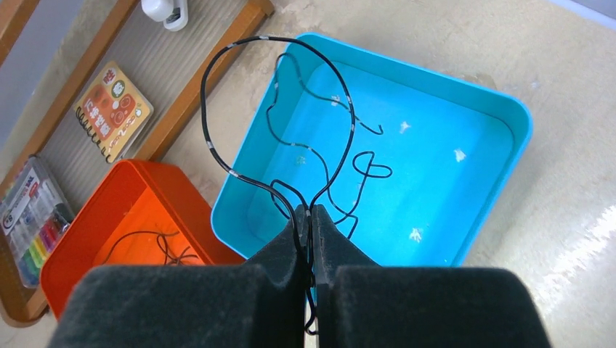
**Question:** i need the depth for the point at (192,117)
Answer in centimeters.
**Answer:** Depth: 34.9 cm.

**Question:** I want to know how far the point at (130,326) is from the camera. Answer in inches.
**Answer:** I'd say 1.2 in.

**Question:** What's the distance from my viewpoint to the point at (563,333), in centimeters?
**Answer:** 21.8 cm.

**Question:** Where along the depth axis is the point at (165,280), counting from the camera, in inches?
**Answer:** 1.3 in from the camera.

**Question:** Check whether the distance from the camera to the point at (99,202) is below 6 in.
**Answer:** No

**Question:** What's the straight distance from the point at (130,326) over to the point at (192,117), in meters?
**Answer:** The distance is about 0.349 m.

